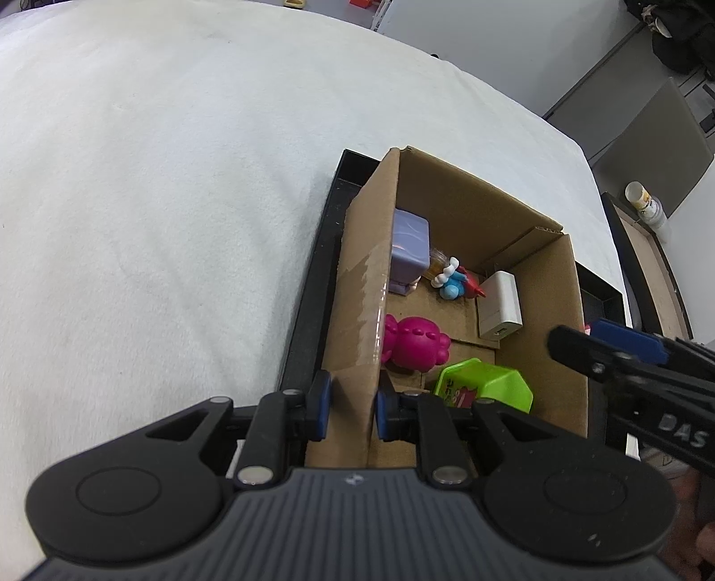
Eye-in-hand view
Please compare the lavender cube at <409, 246> and the small blue-and-red figurine at <455, 284> and say which is nearer to the camera.

the lavender cube

Is it the case that the point at <316, 410> lies farther from the camera than the white charger block at <500, 306>? (Y/N)

N

Which has the lower depth value, the point at <420, 351> or the point at <210, 428>?

the point at <210, 428>

I want to know how far the point at <233, 277> is from the camera. Round it.

22 centimeters

what depth is the point at <478, 349> at
Round it.

26 centimeters

distance from camera to the point at <260, 468>? Round it.

6 centimeters

How far is the white charger block at <500, 306> to the small blue-and-red figurine at <455, 284>? Round it.

4 centimeters

distance camera the point at <190, 181>
Round it.

24 centimeters

